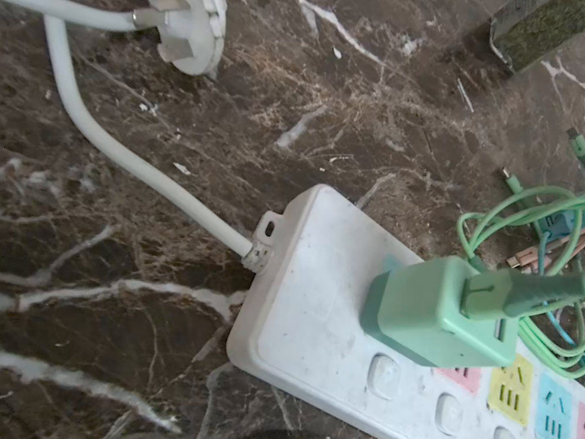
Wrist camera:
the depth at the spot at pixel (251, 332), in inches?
It's roughly 5.5 in from the lens.
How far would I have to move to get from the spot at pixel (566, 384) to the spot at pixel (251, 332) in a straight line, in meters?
0.206 m or so.
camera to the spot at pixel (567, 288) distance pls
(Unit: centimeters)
Its depth is about 9.9 cm.
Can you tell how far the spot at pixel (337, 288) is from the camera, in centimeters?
Approximately 15.9 cm.
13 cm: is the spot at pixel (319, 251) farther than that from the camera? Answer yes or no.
yes
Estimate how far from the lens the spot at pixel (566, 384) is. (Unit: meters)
Around 0.220 m.
